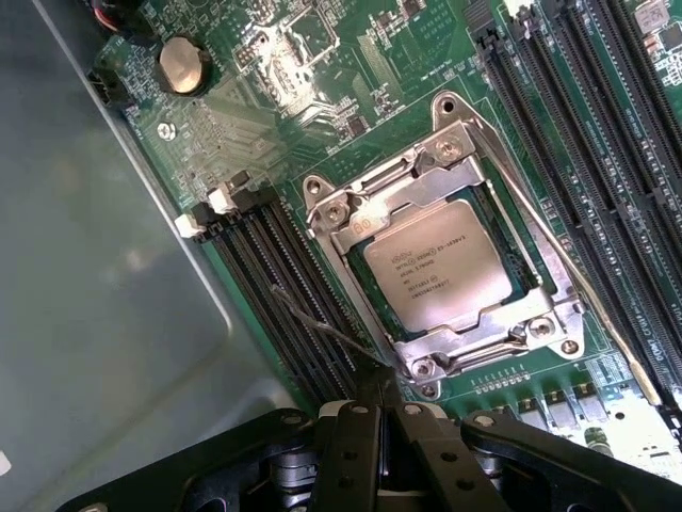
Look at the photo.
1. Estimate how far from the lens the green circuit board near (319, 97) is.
0.151 metres
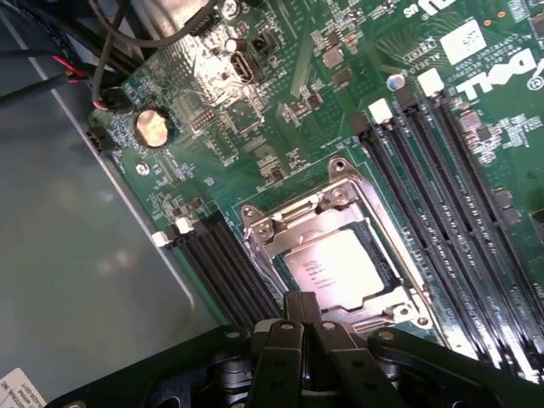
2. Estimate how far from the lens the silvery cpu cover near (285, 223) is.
0.176 metres
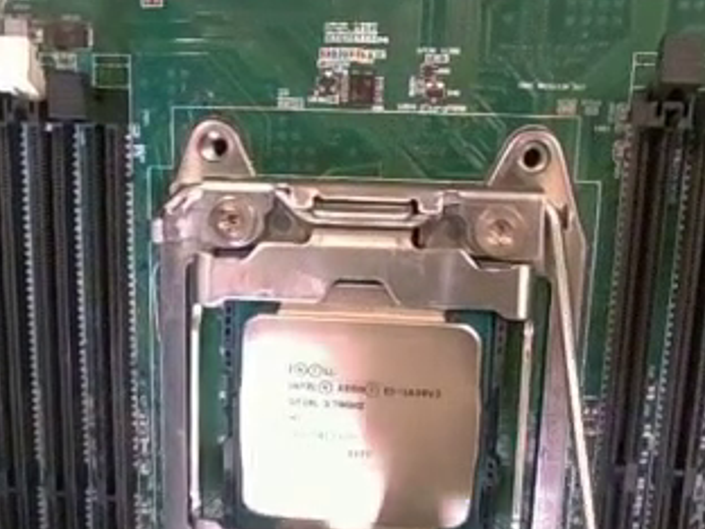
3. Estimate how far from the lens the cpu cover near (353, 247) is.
0.154 metres
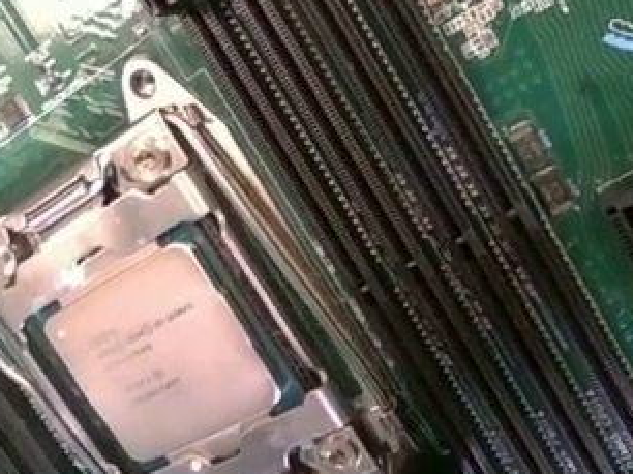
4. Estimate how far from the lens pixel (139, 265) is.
0.160 metres
